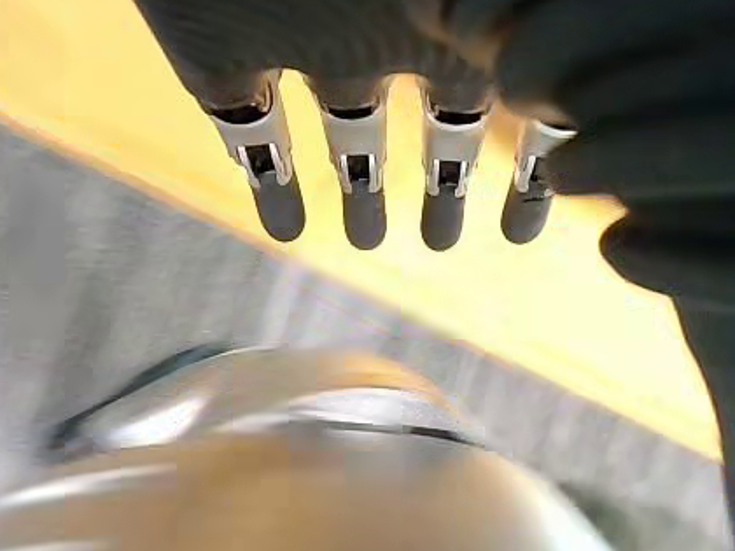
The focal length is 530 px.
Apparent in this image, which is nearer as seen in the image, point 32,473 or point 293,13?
point 293,13

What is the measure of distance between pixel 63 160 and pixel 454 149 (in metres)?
0.473

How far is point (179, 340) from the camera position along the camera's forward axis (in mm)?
532

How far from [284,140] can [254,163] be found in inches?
0.42

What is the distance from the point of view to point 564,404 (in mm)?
670

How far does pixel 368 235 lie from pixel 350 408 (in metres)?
0.061

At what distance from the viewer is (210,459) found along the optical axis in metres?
0.147

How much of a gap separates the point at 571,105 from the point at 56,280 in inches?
21.17

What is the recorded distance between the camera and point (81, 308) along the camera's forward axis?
510 mm

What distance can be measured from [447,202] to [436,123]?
0.118ft

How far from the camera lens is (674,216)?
60 mm

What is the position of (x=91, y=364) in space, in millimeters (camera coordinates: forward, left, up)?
(509, 254, -84)

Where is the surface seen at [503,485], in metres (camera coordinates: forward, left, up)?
(0.125, -0.034, -0.052)

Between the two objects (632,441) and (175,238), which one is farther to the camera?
(632,441)

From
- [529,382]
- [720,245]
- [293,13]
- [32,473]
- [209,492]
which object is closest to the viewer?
[720,245]

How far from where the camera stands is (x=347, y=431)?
163 millimetres

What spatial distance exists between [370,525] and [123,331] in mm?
464

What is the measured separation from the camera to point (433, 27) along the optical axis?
72mm

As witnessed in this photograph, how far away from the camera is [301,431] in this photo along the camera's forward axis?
165 mm

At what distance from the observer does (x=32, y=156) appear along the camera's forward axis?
506mm

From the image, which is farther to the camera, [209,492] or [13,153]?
[13,153]

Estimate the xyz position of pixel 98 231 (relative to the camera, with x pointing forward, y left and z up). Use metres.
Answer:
(0.518, 0.245, 0.038)

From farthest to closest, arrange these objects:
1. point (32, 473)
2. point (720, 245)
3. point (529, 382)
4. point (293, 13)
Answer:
point (529, 382) > point (32, 473) > point (293, 13) > point (720, 245)
